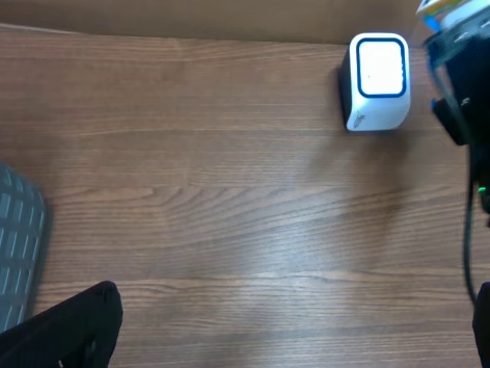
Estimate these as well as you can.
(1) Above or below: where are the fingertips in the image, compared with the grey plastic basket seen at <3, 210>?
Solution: below
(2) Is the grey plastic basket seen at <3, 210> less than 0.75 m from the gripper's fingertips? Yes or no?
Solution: yes
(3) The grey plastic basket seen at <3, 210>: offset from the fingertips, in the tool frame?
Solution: left by 0.284 m, down by 0.097 m, forward by 0.210 m
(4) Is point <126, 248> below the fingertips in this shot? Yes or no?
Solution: no
